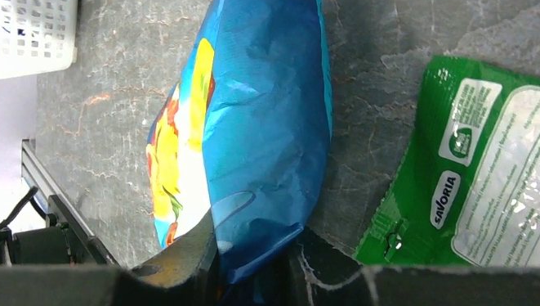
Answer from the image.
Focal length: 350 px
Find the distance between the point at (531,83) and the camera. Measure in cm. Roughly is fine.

11 centimeters.

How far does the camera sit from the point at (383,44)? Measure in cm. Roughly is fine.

16 centimeters.

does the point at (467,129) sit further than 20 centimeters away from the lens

No.

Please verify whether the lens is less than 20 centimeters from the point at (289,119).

Yes.

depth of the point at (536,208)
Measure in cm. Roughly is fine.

10 centimeters.

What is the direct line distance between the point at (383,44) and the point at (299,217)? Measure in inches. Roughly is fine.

4 inches.

